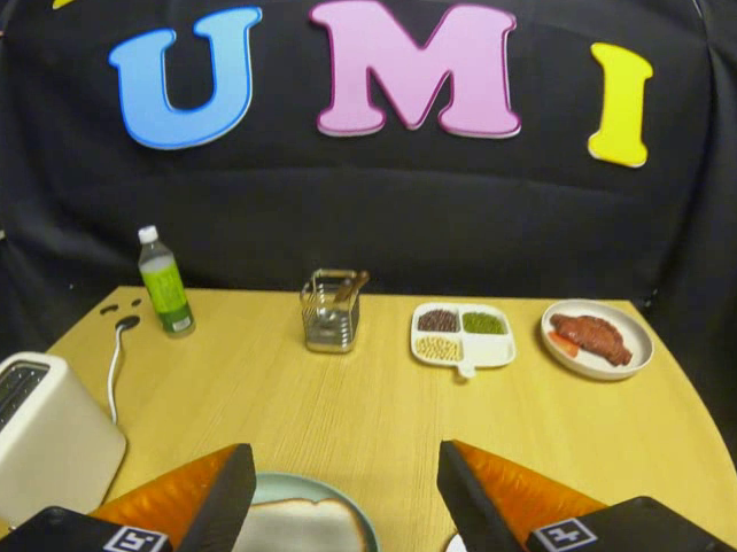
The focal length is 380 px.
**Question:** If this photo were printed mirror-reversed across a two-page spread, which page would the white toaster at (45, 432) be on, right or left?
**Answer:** right

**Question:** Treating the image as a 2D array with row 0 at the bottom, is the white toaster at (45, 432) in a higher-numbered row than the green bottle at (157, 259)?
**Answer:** no

